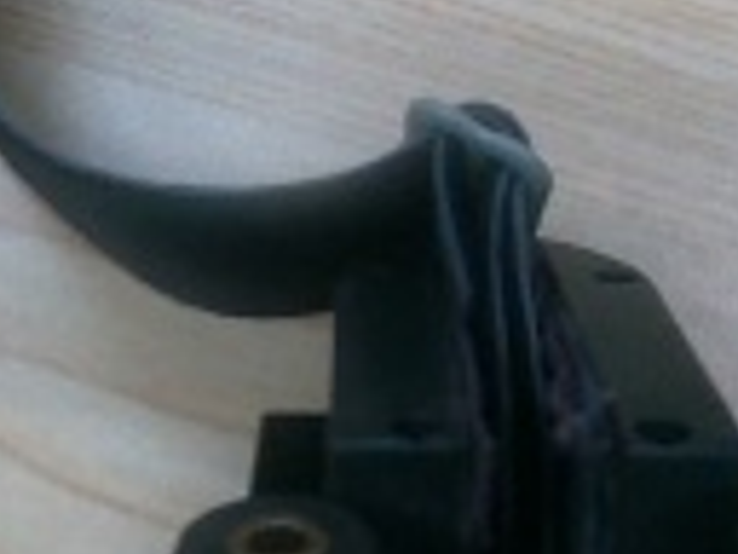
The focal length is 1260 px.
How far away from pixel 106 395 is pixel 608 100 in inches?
2.24

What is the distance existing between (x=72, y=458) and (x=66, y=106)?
3.6cm

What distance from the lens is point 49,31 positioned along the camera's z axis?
0.130 metres

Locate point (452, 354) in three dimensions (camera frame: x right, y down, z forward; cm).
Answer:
(0.6, 0.5, 8.4)

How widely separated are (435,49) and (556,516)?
0.061 meters

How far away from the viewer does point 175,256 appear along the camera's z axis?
0.101 meters

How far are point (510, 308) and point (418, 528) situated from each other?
19 millimetres

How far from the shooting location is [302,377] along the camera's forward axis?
107mm

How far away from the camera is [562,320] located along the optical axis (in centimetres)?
8.8

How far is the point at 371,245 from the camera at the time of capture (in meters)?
0.094

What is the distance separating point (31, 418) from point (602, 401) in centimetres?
5.9

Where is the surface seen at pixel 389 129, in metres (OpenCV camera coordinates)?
(0.002, -0.015, 0.125)

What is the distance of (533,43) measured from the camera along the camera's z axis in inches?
5.06

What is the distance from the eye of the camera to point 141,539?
11.1cm

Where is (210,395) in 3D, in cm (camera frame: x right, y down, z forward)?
(-1.5, 1.1, 11.6)

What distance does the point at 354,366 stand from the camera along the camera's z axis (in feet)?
0.273

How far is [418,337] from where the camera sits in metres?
0.086
